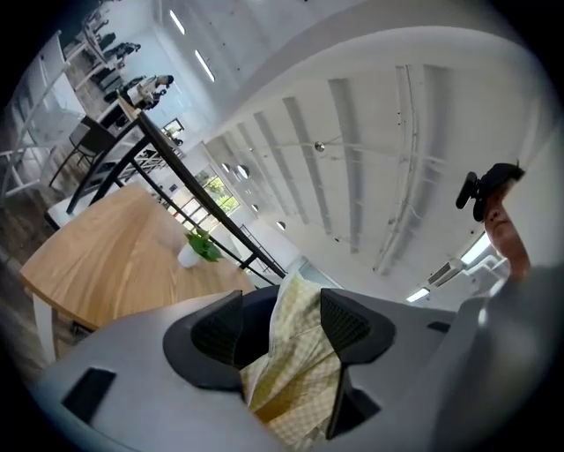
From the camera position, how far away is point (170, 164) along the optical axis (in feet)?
2.293

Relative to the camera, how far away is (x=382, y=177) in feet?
7.485

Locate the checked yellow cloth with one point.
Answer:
(296,371)

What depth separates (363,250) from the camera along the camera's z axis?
4547 mm

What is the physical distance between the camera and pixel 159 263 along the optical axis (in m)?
0.386

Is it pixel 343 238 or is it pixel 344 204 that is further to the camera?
pixel 343 238

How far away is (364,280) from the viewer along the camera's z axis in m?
5.032

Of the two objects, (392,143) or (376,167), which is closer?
(392,143)

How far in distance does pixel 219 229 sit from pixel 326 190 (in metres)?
6.571

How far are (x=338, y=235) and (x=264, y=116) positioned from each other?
5337 mm

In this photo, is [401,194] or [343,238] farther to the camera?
[343,238]

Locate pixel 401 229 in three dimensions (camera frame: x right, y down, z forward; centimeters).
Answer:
(264.8, 7.9, 240.3)

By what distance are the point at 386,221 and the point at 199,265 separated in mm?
3779

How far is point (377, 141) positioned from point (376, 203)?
4.827ft

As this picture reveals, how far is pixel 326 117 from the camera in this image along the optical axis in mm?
2366

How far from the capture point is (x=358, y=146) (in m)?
2.245

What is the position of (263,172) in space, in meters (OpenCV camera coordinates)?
(-0.877, -2.491, 5.998)

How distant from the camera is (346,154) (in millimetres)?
2466
